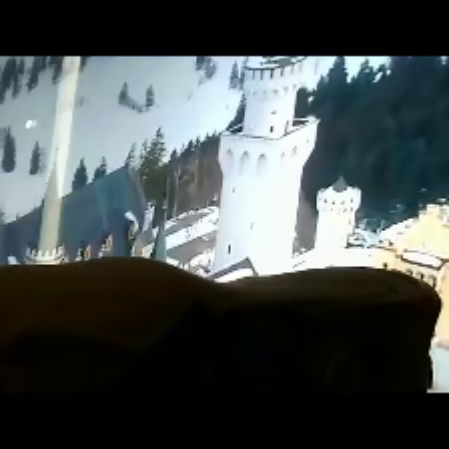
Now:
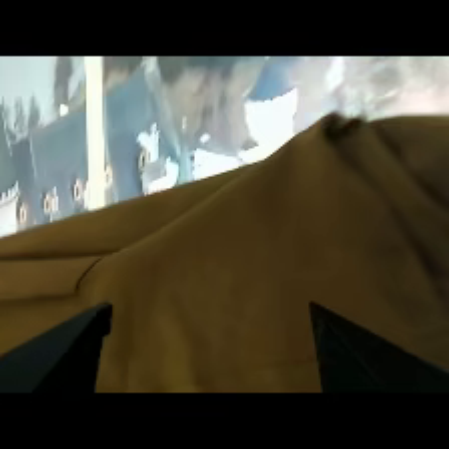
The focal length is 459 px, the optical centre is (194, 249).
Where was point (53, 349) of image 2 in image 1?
on the gripper
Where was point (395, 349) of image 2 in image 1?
on the gripper
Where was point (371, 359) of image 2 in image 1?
on the gripper
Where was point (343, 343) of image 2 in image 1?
on the gripper
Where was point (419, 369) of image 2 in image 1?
on the gripper
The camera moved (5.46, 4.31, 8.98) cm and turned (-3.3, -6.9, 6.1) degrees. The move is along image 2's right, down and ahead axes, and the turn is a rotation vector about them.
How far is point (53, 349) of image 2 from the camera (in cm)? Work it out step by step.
Match in image 1: it moves with the camera, so can't triangulate
Depth: about 12.2 cm
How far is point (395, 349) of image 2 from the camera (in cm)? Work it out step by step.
Match in image 1: it moves with the camera, so can't triangulate
Depth: about 12.6 cm
